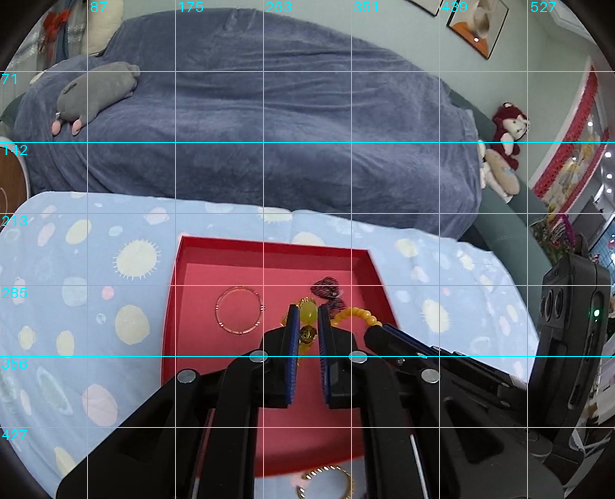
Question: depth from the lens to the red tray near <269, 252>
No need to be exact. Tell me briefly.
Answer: 283 millimetres or so.

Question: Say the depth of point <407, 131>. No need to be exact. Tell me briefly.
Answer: That's 1025 millimetres.

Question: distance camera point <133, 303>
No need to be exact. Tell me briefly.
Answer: 213 millimetres or so.

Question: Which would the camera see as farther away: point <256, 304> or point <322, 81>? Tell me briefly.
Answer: Looks like point <322, 81>.

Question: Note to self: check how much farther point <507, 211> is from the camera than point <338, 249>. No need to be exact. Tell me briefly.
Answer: Point <507, 211> sits 802 millimetres further back.

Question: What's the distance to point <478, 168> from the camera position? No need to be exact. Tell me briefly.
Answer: I'd estimate 1045 millimetres.

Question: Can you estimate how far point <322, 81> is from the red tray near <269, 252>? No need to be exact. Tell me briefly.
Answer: The distance is about 995 millimetres.

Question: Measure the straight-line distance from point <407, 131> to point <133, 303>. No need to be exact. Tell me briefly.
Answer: Roughly 1268 millimetres in a straight line.

